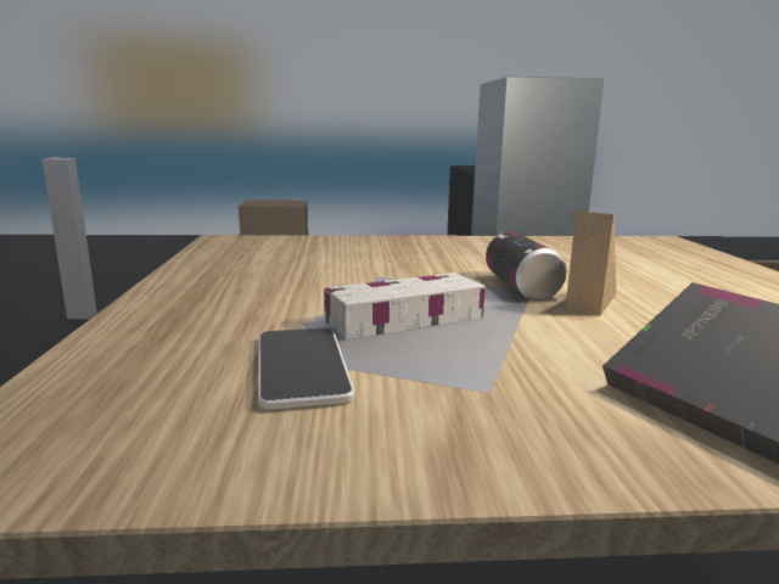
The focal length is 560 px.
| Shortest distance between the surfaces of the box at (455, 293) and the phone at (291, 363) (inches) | 0.3 in |
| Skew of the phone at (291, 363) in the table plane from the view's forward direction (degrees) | 13 deg |
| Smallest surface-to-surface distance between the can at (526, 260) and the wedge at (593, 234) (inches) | 0.4 in |
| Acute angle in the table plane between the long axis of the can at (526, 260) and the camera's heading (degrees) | 10 deg |
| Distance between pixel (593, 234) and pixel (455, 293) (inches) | 6.8 in |
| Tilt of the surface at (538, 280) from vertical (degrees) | 0 deg |
